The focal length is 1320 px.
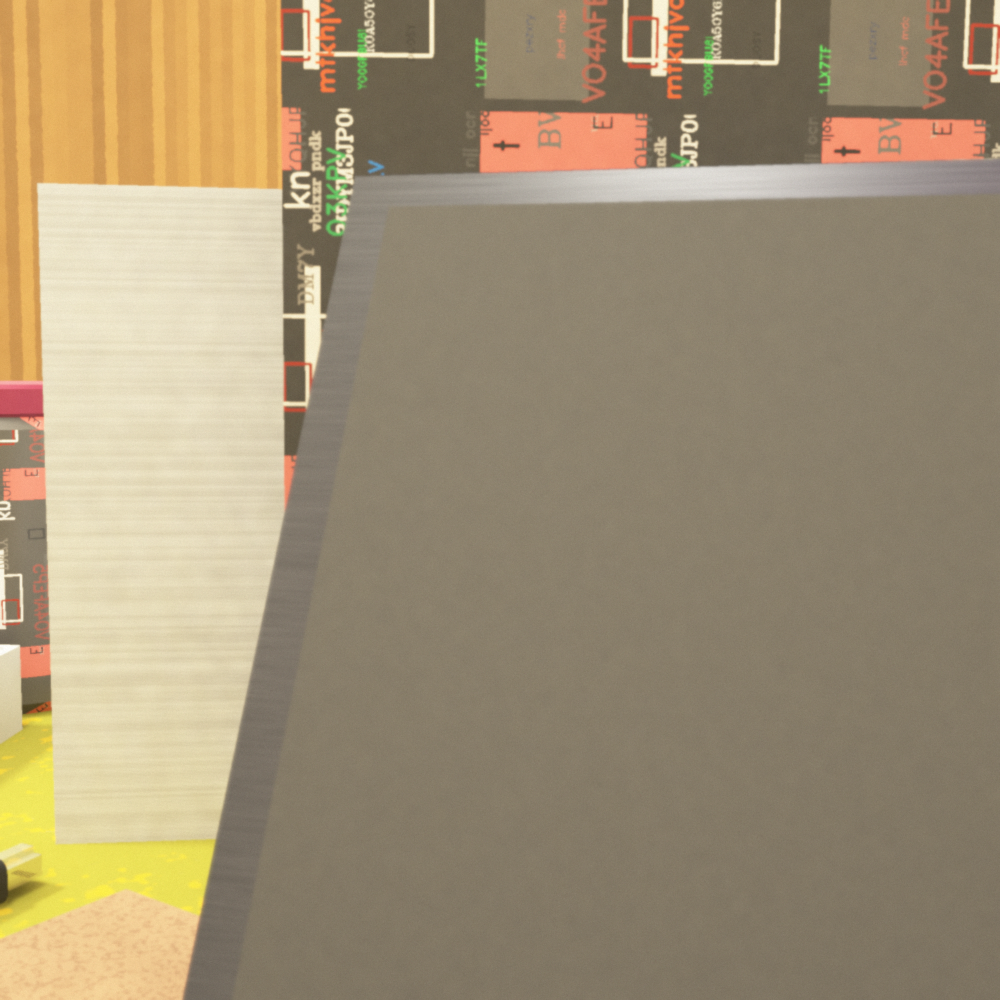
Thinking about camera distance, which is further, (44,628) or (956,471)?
(44,628)

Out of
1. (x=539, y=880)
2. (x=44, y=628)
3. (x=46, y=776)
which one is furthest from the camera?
(x=44, y=628)

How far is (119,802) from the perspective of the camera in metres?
0.450

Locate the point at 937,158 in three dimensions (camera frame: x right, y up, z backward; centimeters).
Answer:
(12.2, 9.5, -36.8)

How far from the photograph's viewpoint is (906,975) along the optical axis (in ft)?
0.636

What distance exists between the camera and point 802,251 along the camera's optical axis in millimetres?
245

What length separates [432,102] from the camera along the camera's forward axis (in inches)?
14.17

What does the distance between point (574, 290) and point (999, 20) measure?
0.190m

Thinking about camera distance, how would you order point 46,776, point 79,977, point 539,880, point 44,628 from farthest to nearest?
point 44,628, point 46,776, point 79,977, point 539,880

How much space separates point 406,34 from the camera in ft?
1.174

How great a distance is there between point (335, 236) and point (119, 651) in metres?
0.170

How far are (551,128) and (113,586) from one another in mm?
210

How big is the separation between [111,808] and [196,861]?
38 mm

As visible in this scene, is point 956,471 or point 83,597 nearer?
point 956,471

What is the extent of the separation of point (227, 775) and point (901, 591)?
29.7 centimetres

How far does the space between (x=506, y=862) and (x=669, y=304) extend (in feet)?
0.345

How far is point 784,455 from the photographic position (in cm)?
23.0

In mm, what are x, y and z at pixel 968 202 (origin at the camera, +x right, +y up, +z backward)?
(85, 54, -241)

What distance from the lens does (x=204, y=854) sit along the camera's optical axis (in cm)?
44.1

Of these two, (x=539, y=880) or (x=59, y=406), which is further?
(x=59, y=406)

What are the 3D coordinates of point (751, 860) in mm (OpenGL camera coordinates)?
(39, -56, -205)

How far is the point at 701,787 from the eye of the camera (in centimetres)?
21.1

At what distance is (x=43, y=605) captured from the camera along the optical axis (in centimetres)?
60.4
